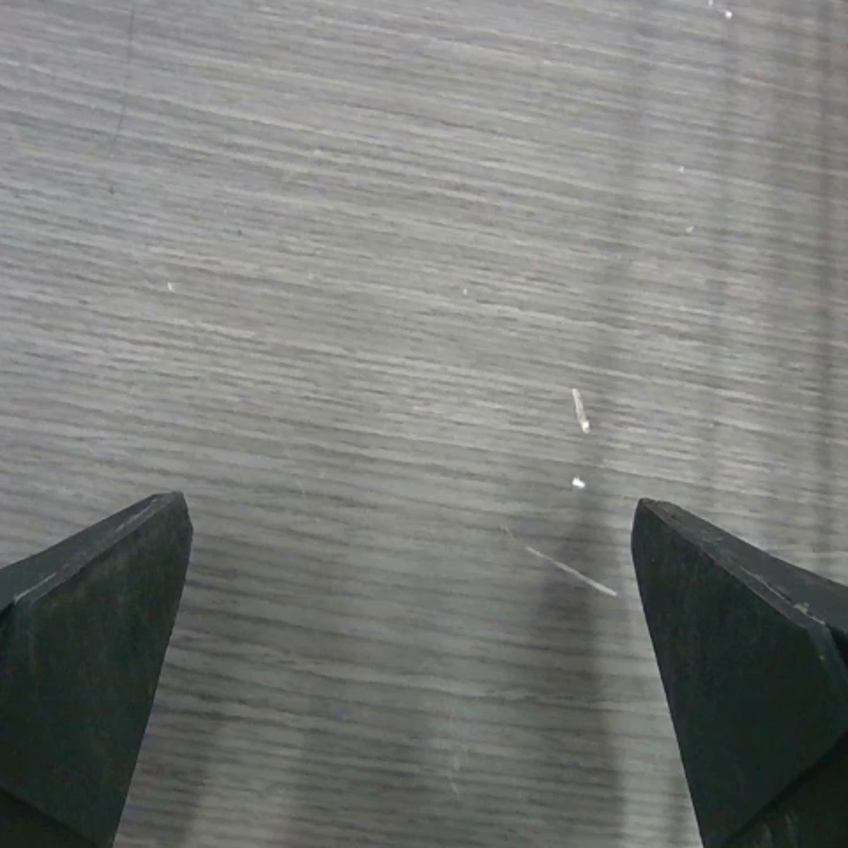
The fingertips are 1.6cm off the table.
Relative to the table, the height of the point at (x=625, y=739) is 0.0cm.
